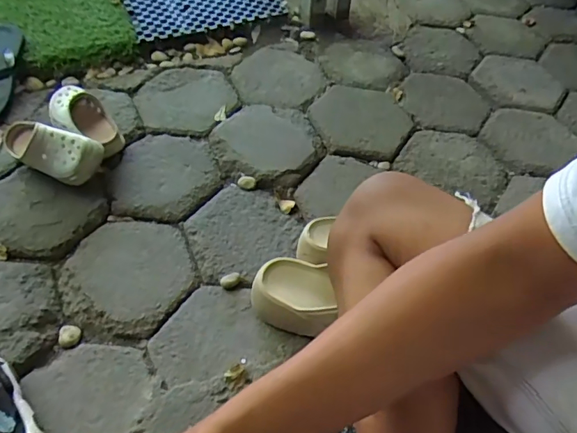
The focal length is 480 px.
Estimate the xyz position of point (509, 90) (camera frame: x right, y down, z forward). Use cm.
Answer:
(48.7, -27.6, 105.7)

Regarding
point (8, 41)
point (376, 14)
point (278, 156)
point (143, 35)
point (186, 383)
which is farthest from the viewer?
point (376, 14)

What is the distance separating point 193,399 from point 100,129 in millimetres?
530

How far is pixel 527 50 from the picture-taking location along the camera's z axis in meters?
1.19

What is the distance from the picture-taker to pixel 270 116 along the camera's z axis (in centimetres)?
93.8

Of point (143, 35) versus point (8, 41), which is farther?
point (143, 35)

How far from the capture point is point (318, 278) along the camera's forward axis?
66.9 centimetres

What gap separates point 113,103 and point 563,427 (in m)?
0.90

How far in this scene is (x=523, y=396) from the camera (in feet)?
1.20

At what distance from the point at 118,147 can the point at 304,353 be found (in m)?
0.64

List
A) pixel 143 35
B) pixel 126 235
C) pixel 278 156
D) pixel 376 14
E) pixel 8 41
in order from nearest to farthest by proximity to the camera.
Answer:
pixel 126 235 → pixel 278 156 → pixel 8 41 → pixel 143 35 → pixel 376 14

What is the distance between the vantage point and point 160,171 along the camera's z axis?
2.793 feet

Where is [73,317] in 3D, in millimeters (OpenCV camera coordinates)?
(-307, 144, 688)

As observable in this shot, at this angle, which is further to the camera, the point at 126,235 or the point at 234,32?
the point at 234,32

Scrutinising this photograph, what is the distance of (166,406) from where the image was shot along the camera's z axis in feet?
1.98

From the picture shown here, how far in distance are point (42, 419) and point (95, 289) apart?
185 millimetres

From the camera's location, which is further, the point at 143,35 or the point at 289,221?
the point at 143,35

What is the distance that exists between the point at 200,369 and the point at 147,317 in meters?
0.12

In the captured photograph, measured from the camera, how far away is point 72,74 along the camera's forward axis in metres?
1.00

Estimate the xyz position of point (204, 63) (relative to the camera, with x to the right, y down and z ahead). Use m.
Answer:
(-0.180, -0.330, 1.043)

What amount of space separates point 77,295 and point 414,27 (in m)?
0.97

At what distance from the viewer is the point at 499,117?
39.56 inches

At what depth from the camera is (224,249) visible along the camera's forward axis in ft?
2.50
